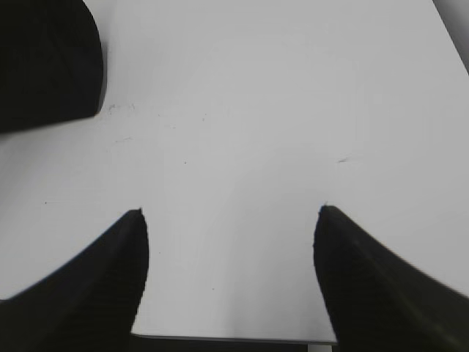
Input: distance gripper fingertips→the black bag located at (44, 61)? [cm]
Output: 36.2
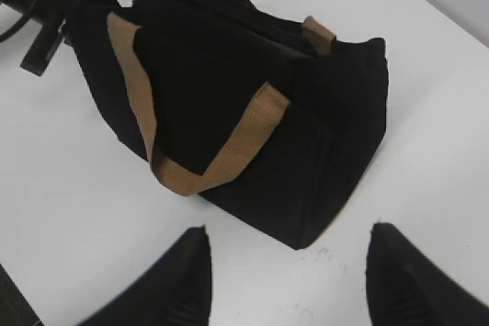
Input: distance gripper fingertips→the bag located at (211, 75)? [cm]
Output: 23.4
